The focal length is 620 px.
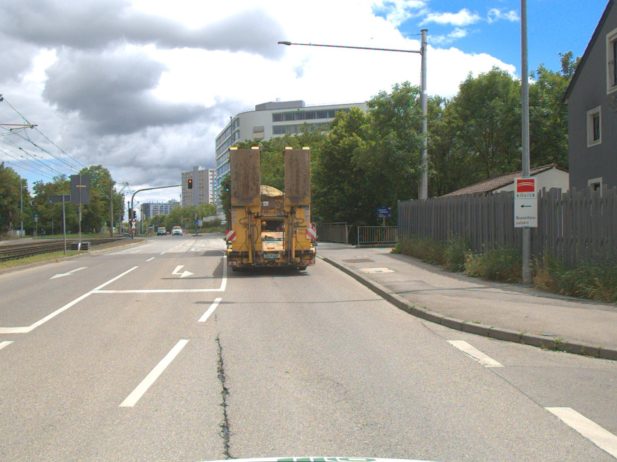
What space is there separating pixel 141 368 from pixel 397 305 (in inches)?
234

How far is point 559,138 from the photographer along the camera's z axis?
33651 millimetres

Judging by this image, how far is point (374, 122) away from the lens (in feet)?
111

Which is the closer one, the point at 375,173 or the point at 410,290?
the point at 410,290

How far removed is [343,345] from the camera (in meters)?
7.88

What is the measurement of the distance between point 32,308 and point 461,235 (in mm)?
10710

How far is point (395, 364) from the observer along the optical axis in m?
6.83

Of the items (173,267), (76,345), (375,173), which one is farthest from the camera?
(375,173)

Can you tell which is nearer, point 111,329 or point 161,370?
point 161,370

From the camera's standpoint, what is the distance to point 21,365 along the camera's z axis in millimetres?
6672

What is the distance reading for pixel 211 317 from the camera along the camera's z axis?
10.2m

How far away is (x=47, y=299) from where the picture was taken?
1249 centimetres

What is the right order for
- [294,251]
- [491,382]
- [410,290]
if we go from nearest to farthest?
[491,382], [410,290], [294,251]

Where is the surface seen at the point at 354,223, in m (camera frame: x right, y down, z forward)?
(2.98, -0.46, 40.81)

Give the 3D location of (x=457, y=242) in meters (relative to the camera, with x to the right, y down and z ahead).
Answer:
(3.99, 0.29, 16.77)

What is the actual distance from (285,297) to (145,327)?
4.15 metres

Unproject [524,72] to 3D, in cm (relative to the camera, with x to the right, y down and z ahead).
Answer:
(449, -315, 1302)

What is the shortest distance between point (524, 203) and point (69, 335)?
9230 mm

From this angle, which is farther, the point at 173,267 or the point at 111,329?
the point at 173,267

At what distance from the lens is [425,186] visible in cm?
3375

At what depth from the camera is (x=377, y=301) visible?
12.1 m

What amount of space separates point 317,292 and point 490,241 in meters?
4.56

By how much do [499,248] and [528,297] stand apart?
3416mm
